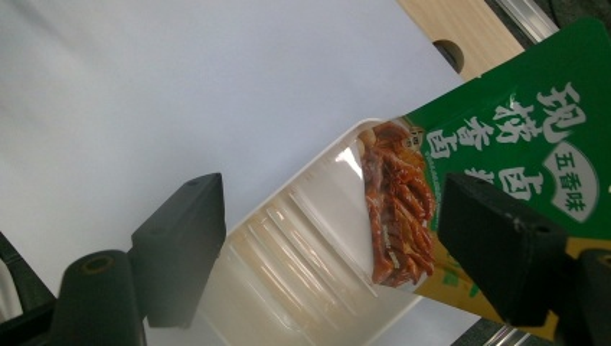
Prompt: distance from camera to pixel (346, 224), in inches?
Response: 13.4 in

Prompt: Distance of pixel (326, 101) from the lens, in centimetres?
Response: 34.6 cm

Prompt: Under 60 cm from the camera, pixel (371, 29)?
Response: yes

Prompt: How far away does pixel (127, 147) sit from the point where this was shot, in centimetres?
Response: 34.3 cm

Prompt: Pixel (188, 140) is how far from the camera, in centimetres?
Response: 34.4 cm

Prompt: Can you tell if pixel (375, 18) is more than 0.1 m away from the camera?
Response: yes

